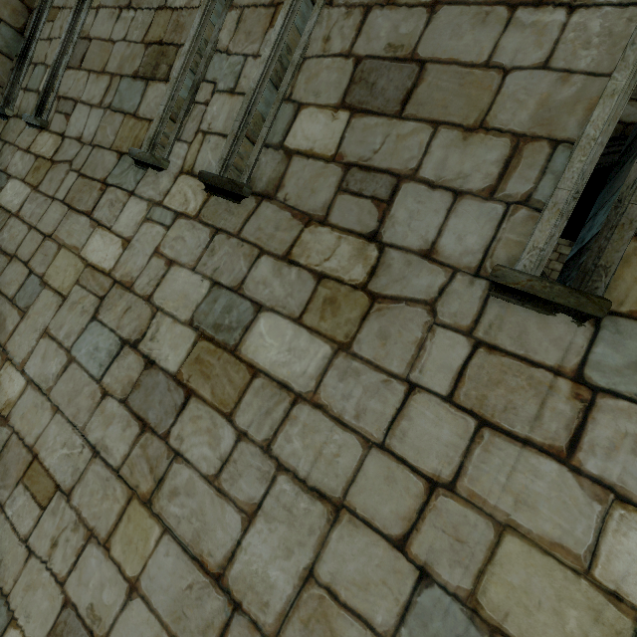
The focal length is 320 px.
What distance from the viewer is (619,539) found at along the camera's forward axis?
4.04ft

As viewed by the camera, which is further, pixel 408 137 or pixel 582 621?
pixel 408 137

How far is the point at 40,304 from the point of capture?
2834 millimetres

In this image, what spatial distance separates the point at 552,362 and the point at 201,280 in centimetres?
215

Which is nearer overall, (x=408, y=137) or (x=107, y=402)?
(x=408, y=137)

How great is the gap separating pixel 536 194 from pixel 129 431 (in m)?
2.79

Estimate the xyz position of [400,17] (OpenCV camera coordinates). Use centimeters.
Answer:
(53, -193, 205)

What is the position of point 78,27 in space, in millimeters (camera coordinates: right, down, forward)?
(-2776, -3362, 3678)

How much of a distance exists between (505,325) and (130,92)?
3.90 meters

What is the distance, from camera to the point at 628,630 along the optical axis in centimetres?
117

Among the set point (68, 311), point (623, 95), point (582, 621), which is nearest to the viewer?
point (582, 621)

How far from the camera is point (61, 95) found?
3.68 metres

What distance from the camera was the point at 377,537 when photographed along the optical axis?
58.8 inches

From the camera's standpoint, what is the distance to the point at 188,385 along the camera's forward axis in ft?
6.81

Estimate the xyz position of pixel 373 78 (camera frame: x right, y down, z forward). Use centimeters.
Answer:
(36, -156, 207)

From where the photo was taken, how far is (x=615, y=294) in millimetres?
1444

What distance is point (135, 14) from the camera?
3.29 meters

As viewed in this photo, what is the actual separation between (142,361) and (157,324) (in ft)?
0.91

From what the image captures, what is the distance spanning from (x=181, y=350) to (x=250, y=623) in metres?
1.54

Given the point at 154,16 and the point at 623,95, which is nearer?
the point at 623,95

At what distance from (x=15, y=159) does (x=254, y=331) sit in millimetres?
4108

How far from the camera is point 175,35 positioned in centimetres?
296

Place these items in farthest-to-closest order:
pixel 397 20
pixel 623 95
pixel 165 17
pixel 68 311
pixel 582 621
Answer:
pixel 165 17
pixel 68 311
pixel 397 20
pixel 623 95
pixel 582 621
